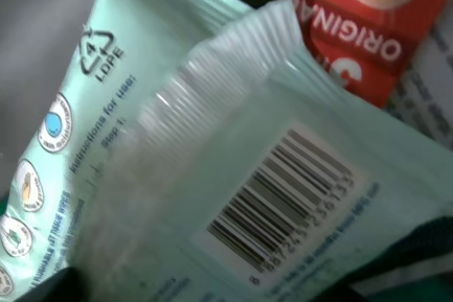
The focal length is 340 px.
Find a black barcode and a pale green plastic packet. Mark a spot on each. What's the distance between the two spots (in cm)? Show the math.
Black barcode: at (295, 191), depth ≈ 6.9 cm
Pale green plastic packet: at (269, 182), depth ≈ 7.0 cm
Offset in the image plane ≈ 0.6 cm
Depth offset = 7.0 - 6.9 = 0.1 cm
Distance = √(offset in the image plane² + depth offset²) = √(0.6² + 0.1²) = 0.6 cm
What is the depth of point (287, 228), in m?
0.07
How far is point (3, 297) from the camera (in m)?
0.11
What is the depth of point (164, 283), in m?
0.08
